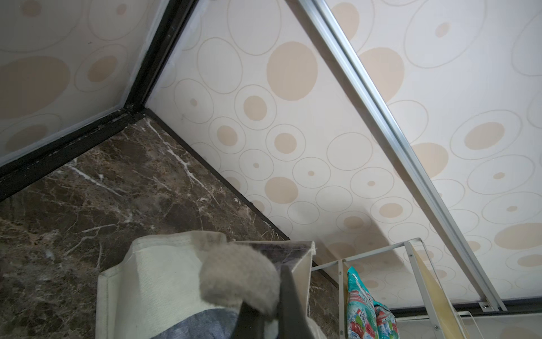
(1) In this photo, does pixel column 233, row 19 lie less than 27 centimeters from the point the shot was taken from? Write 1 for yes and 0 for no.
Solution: 0
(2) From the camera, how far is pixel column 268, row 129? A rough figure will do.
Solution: approx. 48 centimeters
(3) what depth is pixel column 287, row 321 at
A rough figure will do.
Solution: approx. 6 centimeters
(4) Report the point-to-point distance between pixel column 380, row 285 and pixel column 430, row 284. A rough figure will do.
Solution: approx. 46 centimeters
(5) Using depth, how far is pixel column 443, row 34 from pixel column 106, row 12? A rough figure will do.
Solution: approx. 51 centimeters
